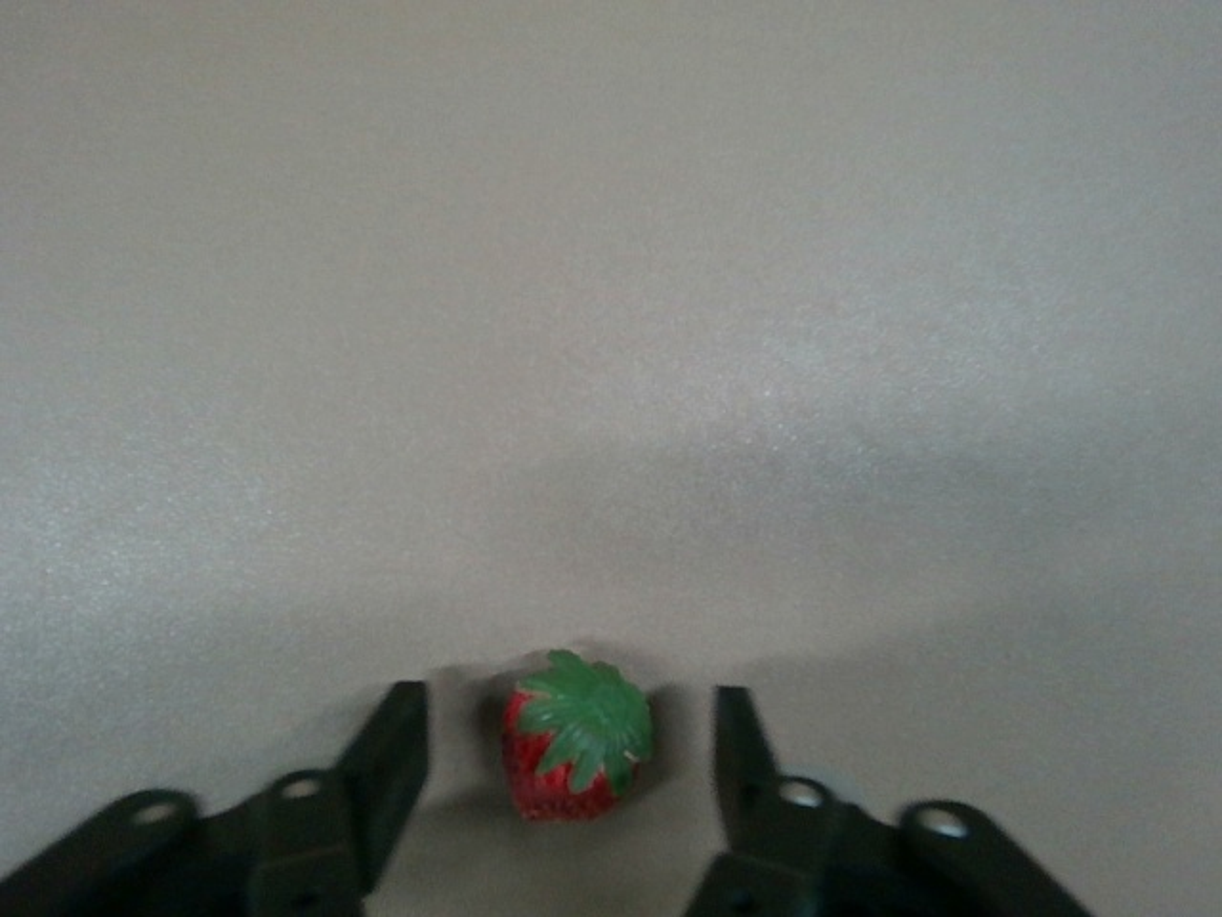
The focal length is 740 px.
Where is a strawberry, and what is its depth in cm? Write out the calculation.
Position in the image: (575, 730)
Edges: (577, 656), (577, 818)
Size in pixels = 818 - 656 = 162 px
Actual size ≈ 3.2 cm
Depth = focal length · actual size / size in pixels = 740 · 3.2 / 162 = 14.6 cm
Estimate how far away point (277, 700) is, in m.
0.157
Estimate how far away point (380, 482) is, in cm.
16.4
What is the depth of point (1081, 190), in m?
0.196
